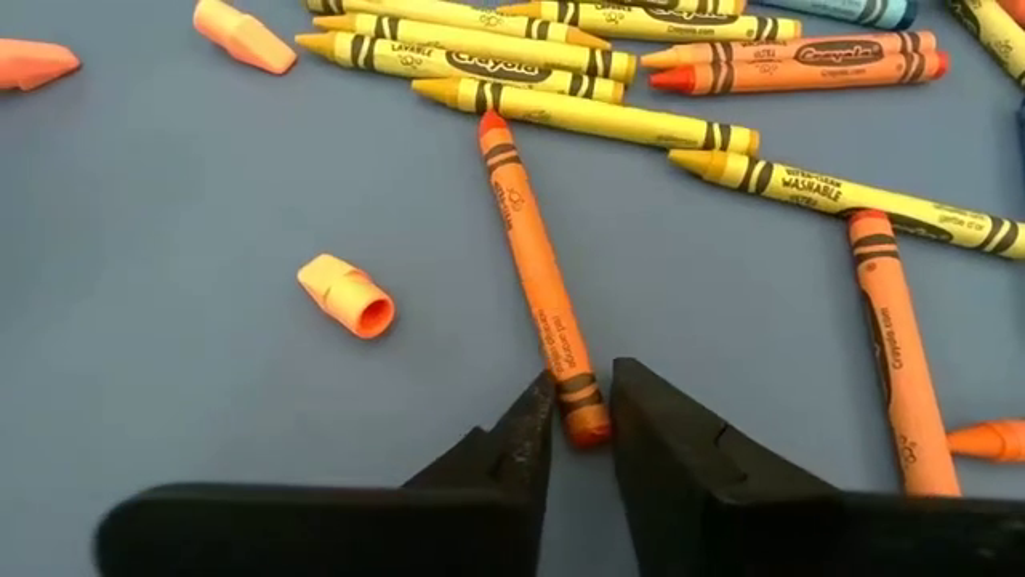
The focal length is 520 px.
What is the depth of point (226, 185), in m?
0.128
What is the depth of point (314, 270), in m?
0.114
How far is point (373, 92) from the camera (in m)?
0.142
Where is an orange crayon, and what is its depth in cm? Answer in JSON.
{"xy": [582, 406], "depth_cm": 10.5}
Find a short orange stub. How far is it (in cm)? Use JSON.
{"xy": [346, 295], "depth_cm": 10.8}
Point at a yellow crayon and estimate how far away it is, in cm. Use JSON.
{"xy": [660, 129], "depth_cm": 13.5}
